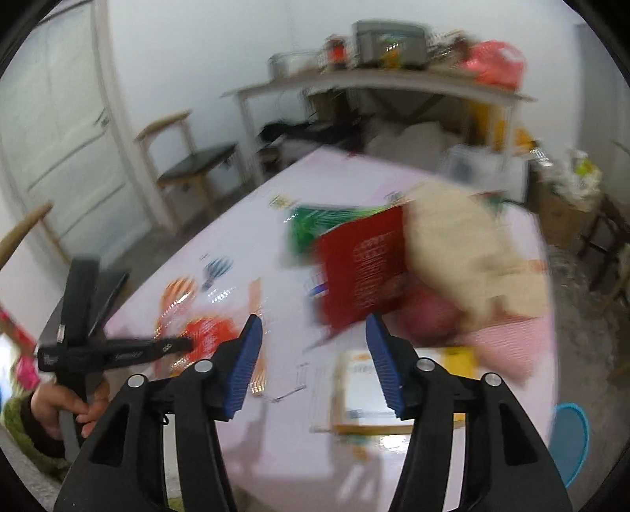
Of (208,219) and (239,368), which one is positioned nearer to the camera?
(239,368)

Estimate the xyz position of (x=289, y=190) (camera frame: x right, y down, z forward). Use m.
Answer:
(-0.050, -0.152, 0.513)

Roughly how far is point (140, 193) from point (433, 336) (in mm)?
1756

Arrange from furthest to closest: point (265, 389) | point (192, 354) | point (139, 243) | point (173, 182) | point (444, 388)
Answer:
point (139, 243)
point (173, 182)
point (192, 354)
point (265, 389)
point (444, 388)

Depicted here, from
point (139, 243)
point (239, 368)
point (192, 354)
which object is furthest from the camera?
point (139, 243)

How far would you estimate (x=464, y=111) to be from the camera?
1087 millimetres

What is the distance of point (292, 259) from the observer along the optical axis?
346 millimetres

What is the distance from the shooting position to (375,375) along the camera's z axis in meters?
0.180

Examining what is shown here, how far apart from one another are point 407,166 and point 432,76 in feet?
2.214

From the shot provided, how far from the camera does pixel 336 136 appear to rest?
3.270ft

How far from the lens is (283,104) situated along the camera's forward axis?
1336mm

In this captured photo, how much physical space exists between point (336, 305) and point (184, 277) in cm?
25.5

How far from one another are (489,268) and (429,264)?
0.064 meters

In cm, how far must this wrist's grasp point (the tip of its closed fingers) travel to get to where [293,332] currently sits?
13.8

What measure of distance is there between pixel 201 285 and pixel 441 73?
0.793 metres

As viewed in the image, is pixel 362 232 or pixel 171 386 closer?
pixel 171 386

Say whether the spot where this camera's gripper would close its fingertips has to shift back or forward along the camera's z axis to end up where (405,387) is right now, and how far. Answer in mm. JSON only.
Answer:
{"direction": "back", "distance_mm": 59}

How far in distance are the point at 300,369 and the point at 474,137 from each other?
171.2 cm

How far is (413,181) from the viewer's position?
491 mm

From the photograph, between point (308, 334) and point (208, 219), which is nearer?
point (308, 334)

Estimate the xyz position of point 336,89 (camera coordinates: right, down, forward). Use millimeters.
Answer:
(158, -1152, 1342)

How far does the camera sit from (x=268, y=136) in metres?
1.105

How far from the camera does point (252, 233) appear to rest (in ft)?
1.334

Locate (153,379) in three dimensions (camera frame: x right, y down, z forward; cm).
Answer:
(-18.9, 14.1, 21.7)

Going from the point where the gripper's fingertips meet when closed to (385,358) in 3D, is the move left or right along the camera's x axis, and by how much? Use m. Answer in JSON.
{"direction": "right", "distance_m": 0.029}

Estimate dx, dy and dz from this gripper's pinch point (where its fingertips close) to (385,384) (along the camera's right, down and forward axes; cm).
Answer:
(2.9, 1.5, -4.2)

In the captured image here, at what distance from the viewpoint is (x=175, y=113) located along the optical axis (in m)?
1.079
